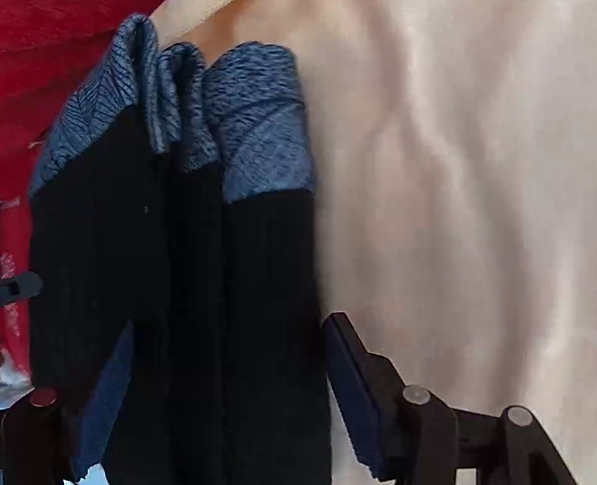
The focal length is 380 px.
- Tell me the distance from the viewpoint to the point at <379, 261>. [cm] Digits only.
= 12.3
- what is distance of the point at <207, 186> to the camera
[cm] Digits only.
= 13.4
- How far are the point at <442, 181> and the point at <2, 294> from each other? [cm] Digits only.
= 31.2
